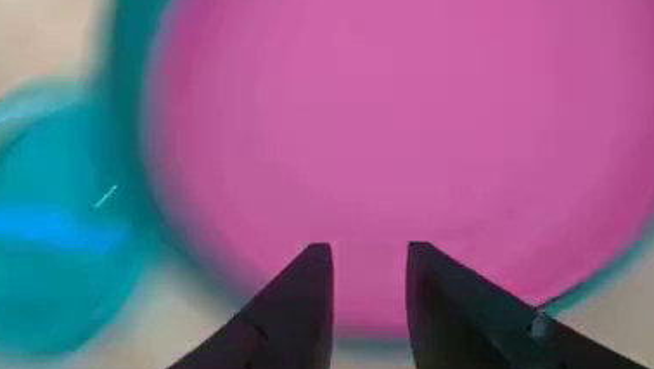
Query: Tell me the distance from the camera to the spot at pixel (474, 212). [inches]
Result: 7.5 inches.
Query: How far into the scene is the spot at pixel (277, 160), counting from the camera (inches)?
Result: 8.3 inches.
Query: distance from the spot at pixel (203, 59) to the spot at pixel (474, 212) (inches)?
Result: 4.6 inches.
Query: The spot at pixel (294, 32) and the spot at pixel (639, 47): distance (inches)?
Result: 4.7 inches.
